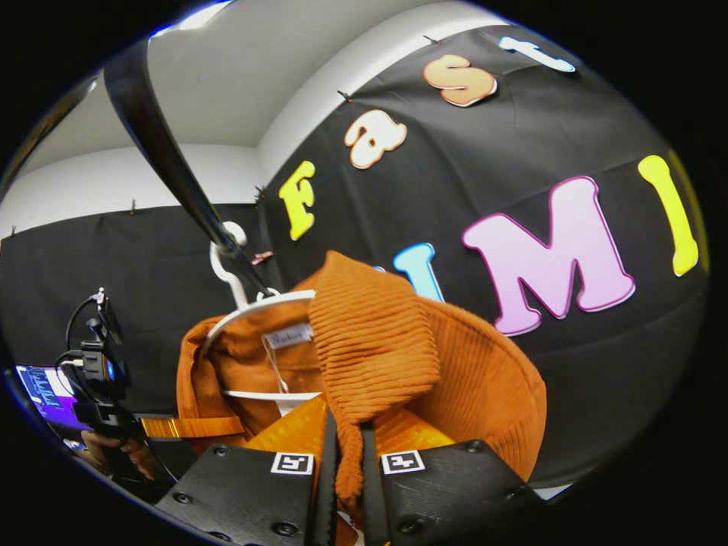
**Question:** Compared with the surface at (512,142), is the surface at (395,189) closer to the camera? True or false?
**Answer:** False.

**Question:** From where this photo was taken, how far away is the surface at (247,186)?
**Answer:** 177.6 centimetres.

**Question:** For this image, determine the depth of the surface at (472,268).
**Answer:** 48.5 centimetres.

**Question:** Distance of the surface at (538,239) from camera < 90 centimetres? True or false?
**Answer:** True.

